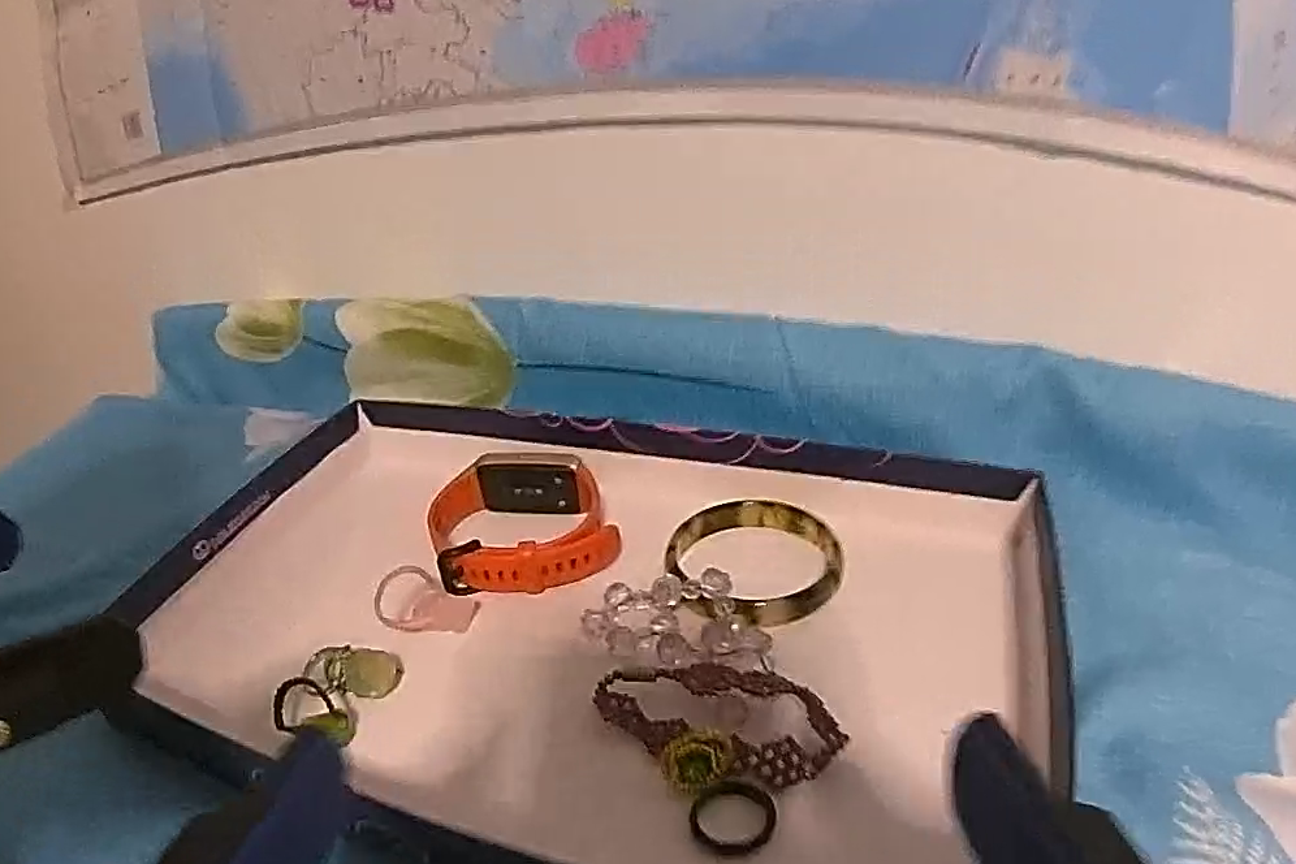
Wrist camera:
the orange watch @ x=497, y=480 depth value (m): 0.31
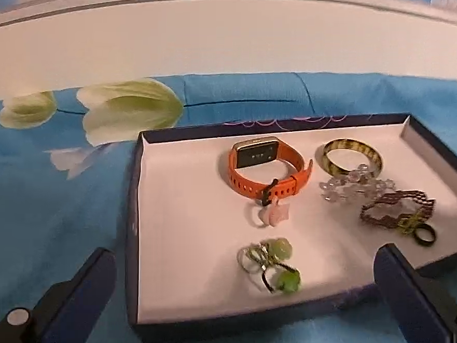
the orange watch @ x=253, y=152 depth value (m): 0.28
